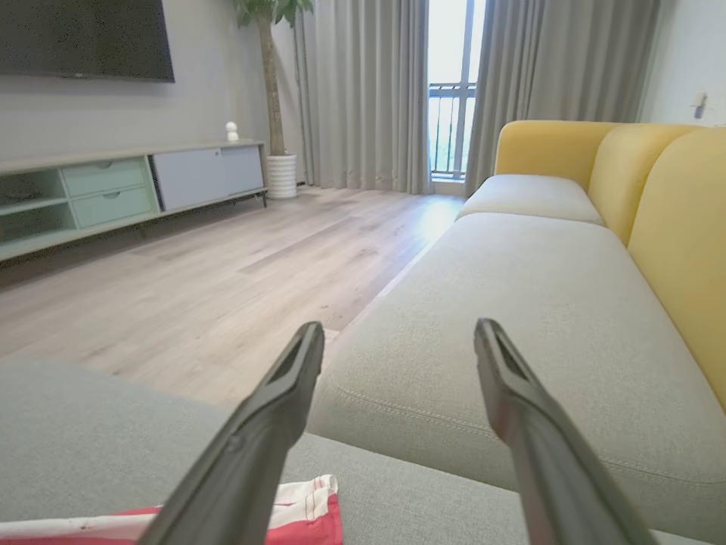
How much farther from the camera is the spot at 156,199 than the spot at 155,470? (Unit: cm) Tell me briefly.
The spot at 156,199 sits deeper in the scene than the spot at 155,470, by 188 cm.
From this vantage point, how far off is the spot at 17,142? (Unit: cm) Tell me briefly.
From the viewpoint of this photo, the spot at 17,142 is 189 cm away.
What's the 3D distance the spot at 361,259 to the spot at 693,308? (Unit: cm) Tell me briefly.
The Euclidean distance from the spot at 361,259 to the spot at 693,308 measures 147 cm.
